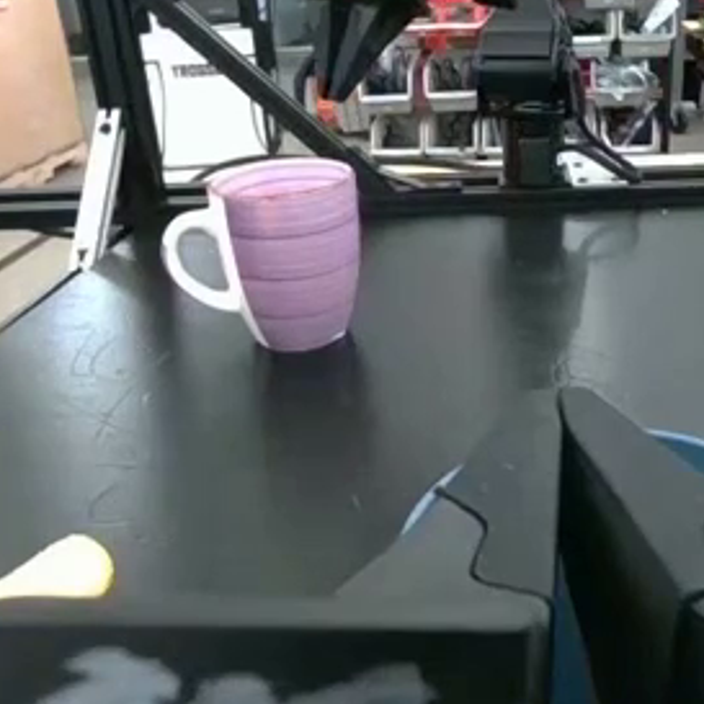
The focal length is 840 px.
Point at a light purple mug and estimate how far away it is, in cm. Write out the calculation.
Position in the image: (279, 215)
Endpoints: (261, 163), (261, 344)
Size in pixels = 344 - 163 = 181 px
Real size ≈ 11.2 cm
Depth = focal length · real size / size in pixels = 840 · 11.2 / 181 = 52.0 cm
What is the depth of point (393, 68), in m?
2.503
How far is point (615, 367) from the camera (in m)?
0.479
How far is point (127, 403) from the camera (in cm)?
46.2
